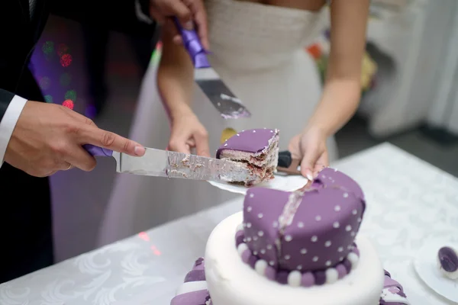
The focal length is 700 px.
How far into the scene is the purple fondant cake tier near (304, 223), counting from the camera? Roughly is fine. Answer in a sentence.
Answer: It's about 84 centimetres away.
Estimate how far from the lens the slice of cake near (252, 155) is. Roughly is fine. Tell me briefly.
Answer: Roughly 105 centimetres.
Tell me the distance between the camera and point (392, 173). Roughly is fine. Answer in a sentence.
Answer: The depth is 137 centimetres.
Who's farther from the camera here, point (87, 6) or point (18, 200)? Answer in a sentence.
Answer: That would be point (87, 6).
